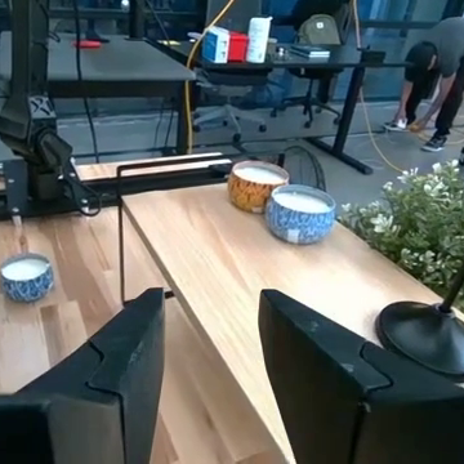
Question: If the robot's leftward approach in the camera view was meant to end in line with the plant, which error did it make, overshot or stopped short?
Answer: overshot

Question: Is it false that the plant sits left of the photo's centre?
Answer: yes

